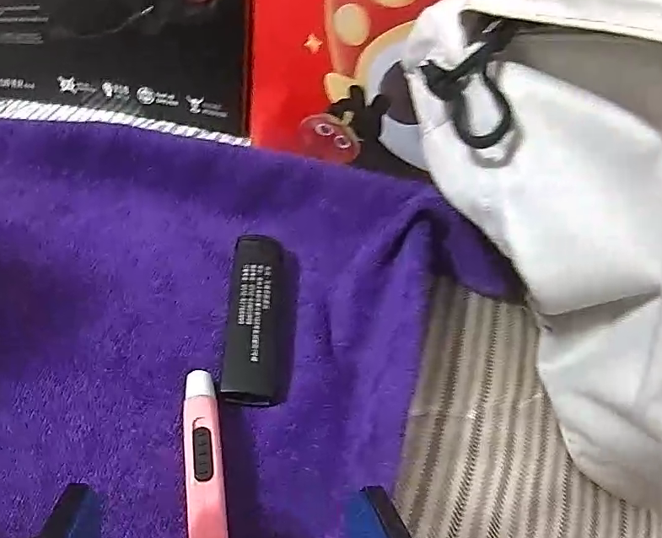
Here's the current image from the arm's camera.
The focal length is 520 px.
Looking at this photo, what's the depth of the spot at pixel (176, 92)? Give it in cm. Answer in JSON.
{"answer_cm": 29.6}

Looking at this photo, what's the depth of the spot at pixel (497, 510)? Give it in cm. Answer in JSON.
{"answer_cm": 17.4}

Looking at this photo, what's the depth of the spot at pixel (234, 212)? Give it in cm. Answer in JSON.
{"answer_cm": 24.2}

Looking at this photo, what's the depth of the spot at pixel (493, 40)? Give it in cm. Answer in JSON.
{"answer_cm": 15.3}

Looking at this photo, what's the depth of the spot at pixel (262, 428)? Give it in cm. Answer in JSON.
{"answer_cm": 17.4}

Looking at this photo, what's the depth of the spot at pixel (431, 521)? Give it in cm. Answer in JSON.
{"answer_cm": 16.7}

